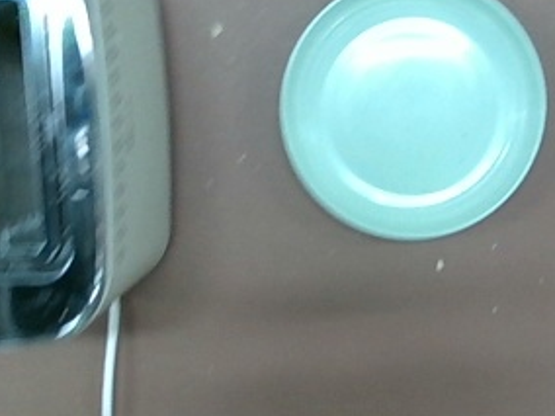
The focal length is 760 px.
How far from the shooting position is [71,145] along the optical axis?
0.423 m

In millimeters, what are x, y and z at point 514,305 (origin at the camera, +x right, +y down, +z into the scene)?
(191, 79, 595)

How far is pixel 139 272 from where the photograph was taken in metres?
0.525

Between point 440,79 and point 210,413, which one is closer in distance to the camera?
point 440,79

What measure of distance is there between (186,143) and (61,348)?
0.194 meters

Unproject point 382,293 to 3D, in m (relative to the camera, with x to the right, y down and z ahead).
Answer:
(0.084, 0.068, 0.603)

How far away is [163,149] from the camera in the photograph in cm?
57.0

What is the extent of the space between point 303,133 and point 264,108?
0.129ft

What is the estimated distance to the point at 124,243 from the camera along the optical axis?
1.533 feet

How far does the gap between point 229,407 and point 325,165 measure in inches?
8.39

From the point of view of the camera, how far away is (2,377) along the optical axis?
2.091 feet

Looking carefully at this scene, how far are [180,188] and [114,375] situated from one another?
0.162 metres

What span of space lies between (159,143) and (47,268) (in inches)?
6.01

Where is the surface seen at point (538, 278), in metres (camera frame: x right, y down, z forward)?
(0.209, 0.056, 0.591)

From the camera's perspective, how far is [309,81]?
22.52 inches

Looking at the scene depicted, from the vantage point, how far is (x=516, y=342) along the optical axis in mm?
599

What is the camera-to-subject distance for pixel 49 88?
0.420m

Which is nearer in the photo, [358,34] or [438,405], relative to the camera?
[358,34]

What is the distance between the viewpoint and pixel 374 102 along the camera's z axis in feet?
1.890

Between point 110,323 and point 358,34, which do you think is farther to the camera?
point 110,323

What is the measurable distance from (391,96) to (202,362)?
0.854 feet
